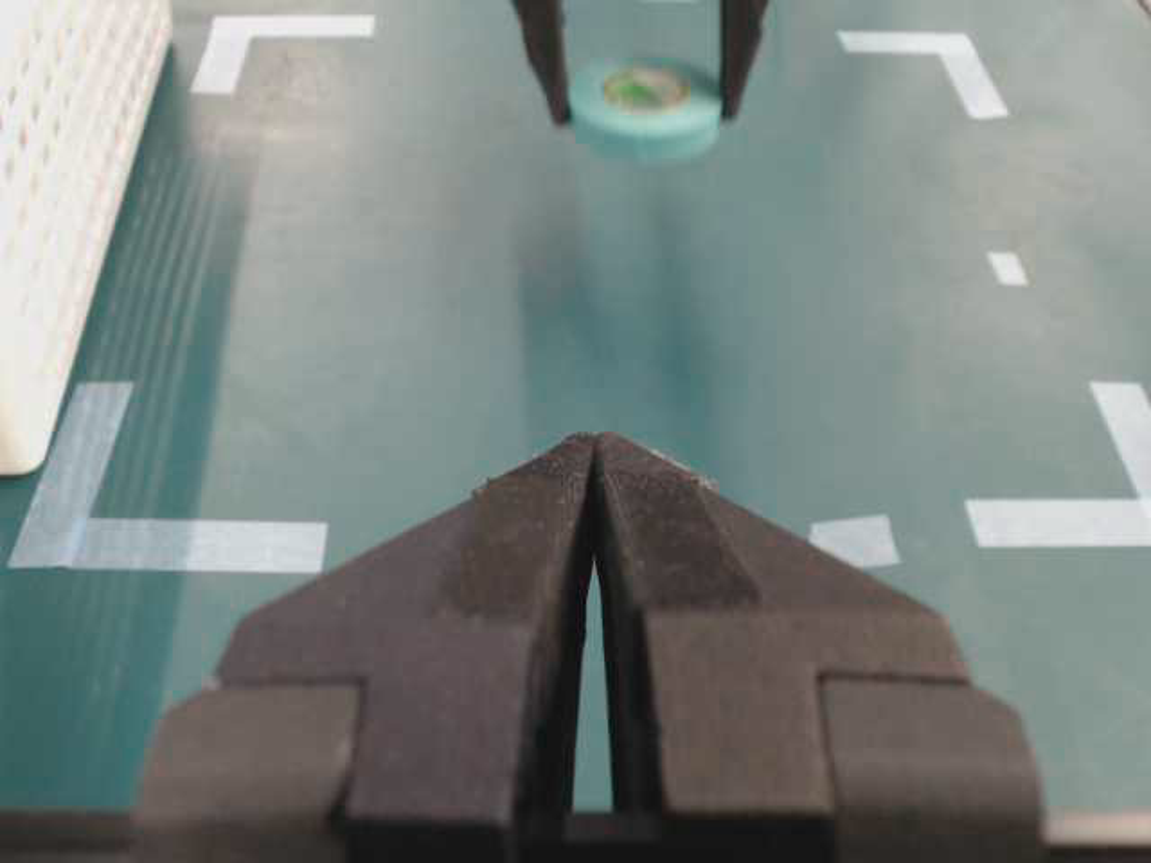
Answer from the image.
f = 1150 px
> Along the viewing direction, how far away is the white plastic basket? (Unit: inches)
14.3 inches
